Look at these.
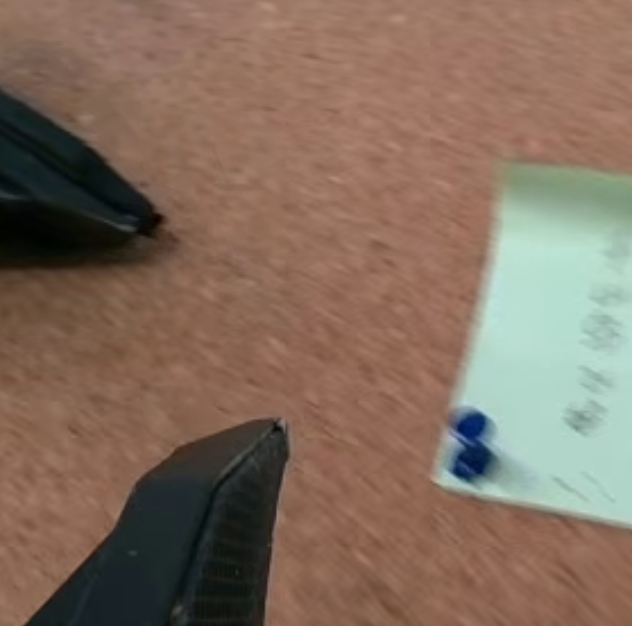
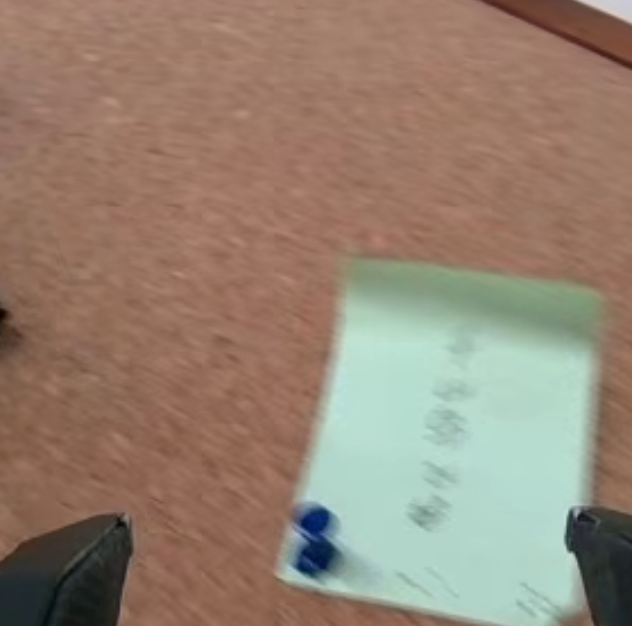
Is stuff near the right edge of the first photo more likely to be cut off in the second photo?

No.

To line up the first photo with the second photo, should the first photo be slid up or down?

Down.

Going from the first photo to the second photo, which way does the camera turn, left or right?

Right.

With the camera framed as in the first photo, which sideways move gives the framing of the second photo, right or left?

Right.

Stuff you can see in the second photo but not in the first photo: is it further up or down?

Up.

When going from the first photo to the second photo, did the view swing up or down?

Up.

